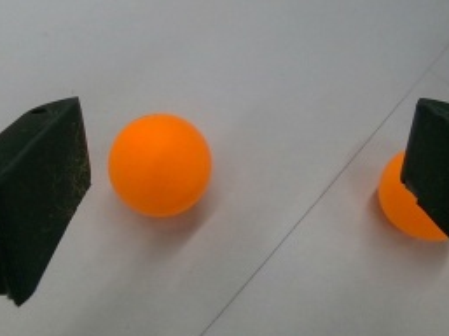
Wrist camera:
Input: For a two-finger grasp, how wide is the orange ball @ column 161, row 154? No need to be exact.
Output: Around 4 cm.
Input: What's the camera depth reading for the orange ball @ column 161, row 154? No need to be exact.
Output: Around 13 cm.
